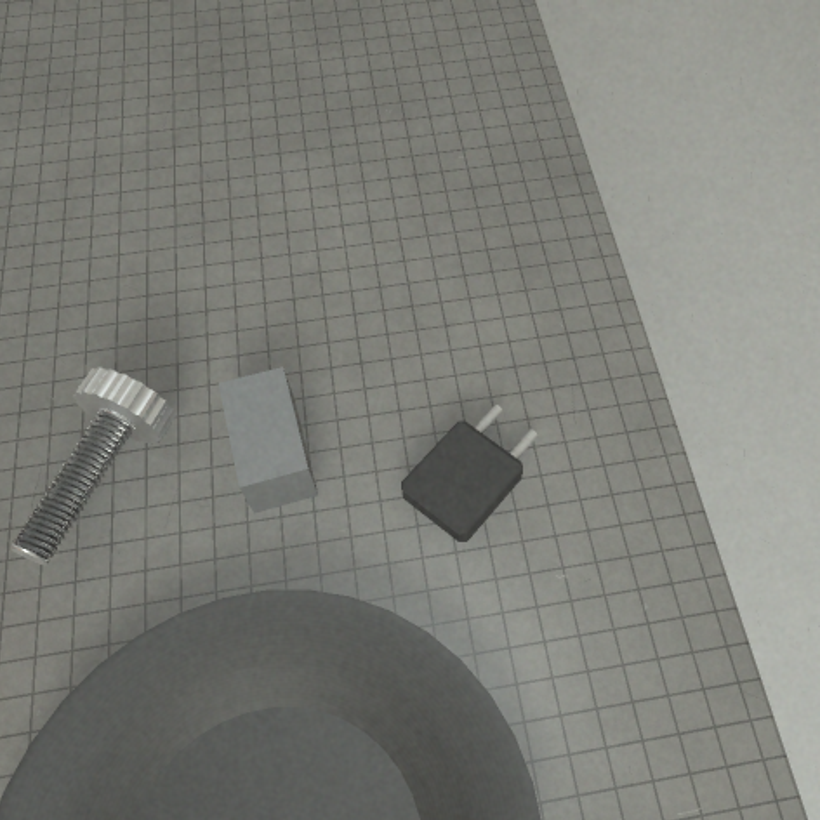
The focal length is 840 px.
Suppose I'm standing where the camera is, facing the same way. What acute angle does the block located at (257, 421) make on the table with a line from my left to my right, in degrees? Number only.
75
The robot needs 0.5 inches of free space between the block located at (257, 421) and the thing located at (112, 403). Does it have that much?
Yes.
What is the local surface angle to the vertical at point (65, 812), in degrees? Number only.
69
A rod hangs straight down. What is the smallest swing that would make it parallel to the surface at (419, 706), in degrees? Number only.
69
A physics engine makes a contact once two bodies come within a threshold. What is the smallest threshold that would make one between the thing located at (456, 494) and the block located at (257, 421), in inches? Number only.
1.4
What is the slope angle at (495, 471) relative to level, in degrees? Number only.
0
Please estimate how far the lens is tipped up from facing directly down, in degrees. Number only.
29
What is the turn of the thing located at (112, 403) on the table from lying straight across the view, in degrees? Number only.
68
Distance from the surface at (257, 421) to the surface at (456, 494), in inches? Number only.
3.3
